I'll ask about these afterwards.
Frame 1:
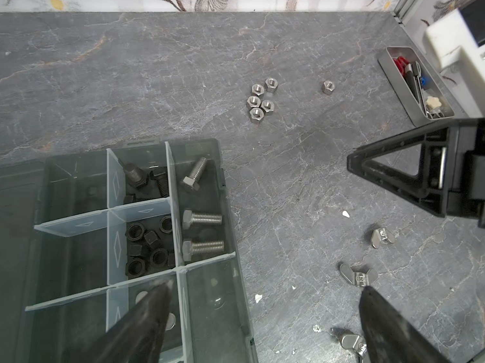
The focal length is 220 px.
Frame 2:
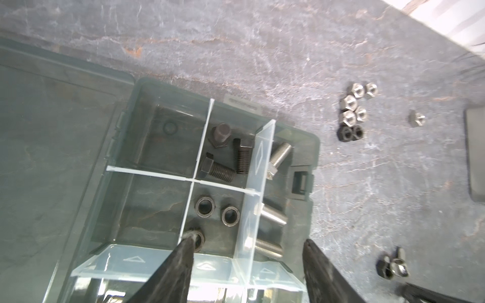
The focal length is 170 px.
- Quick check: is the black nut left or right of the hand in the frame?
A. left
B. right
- B.
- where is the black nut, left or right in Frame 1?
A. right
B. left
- B.
